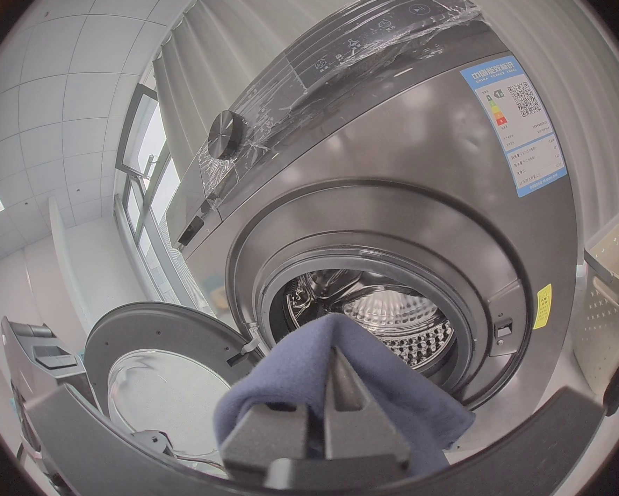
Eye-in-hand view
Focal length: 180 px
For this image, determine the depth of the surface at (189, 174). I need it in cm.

Approx. 26 cm.

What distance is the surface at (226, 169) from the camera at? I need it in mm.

Approx. 199 mm.

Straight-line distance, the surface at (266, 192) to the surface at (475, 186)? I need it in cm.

Approx. 20 cm.

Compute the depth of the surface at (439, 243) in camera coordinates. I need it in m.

Approx. 0.14 m.

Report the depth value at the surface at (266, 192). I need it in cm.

Approx. 19 cm.

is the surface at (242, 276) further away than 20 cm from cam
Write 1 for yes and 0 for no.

1

